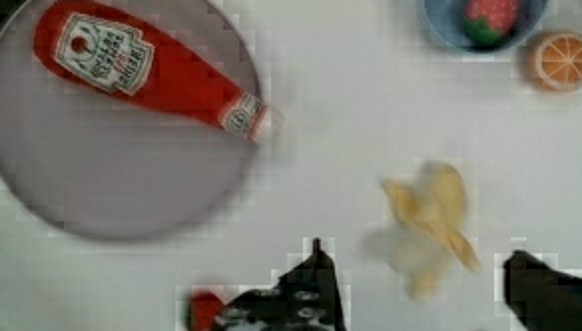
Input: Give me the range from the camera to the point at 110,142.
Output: about 58.7 cm
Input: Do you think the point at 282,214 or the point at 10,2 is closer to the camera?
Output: the point at 282,214
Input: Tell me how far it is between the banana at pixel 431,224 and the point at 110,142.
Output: about 31.5 cm
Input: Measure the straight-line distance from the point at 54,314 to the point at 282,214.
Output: about 23.5 cm
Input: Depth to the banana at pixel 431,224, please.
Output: about 57.9 cm
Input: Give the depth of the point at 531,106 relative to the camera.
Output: about 58.3 cm
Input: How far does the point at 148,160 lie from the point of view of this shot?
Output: about 58.8 cm
